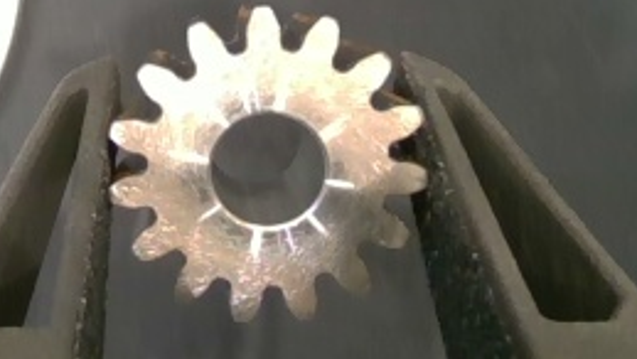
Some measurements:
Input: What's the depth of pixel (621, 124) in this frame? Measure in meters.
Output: 0.213m
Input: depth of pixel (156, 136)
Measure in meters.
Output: 0.102m
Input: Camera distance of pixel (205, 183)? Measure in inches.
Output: 4.1in
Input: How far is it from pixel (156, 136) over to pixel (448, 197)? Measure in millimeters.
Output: 37mm
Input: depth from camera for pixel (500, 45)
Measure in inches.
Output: 8.1in
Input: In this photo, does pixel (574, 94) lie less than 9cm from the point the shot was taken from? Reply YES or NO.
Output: NO
